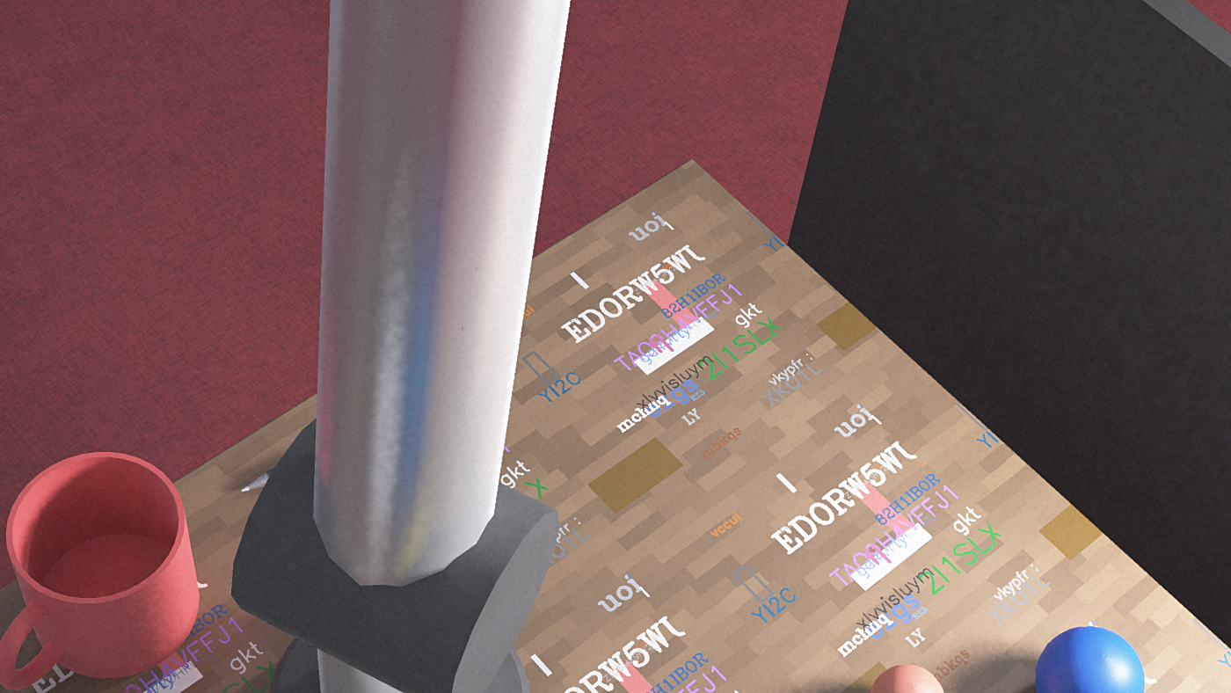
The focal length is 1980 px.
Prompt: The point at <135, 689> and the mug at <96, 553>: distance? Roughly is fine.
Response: 8 cm

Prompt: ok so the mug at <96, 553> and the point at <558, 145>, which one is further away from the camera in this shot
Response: the point at <558, 145>

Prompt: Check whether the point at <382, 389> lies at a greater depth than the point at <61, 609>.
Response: no

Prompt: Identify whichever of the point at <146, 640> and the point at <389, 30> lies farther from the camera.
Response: the point at <146, 640>

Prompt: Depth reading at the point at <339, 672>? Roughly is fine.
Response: 91 cm

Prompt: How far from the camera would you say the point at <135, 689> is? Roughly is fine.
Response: 103 cm

